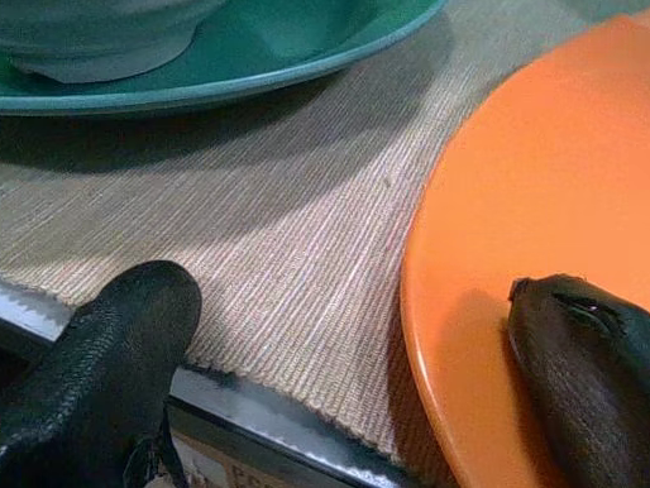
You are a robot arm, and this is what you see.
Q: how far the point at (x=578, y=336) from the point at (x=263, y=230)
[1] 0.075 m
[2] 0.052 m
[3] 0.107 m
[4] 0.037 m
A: [1] 0.075 m
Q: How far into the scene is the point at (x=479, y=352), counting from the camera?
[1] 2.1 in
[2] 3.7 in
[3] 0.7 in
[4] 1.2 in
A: [2] 3.7 in
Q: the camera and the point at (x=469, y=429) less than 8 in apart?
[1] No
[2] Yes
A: [2] Yes
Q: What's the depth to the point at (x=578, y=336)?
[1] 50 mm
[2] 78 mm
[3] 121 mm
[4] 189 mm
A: [2] 78 mm
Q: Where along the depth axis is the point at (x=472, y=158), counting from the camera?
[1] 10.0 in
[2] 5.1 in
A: [2] 5.1 in
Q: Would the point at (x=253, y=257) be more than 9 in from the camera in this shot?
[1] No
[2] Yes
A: [1] No
